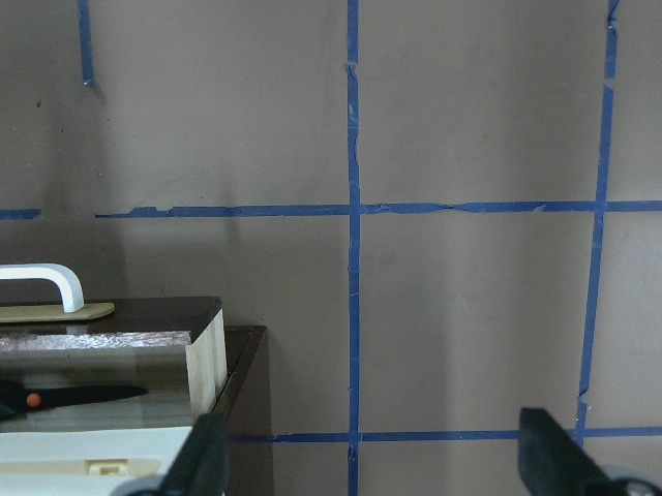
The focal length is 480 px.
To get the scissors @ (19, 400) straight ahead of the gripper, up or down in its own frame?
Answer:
Shift down.
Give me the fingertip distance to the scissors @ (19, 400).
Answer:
31.6 cm away.
